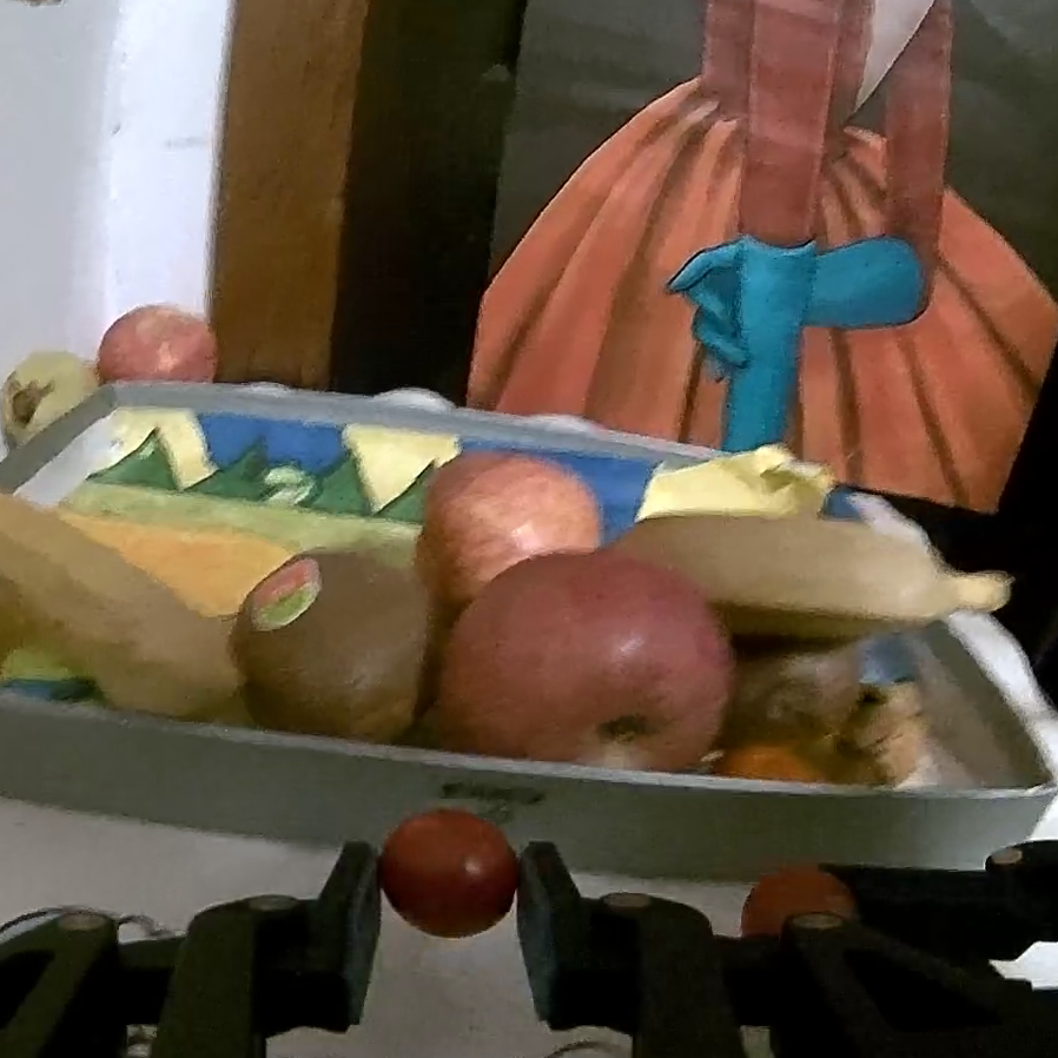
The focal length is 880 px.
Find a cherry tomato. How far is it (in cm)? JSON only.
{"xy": [449, 866], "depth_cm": 14.7}
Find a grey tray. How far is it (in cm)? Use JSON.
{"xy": [278, 786], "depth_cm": 19.6}
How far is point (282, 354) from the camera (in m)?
0.511
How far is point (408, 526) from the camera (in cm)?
36.8
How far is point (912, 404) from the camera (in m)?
0.748
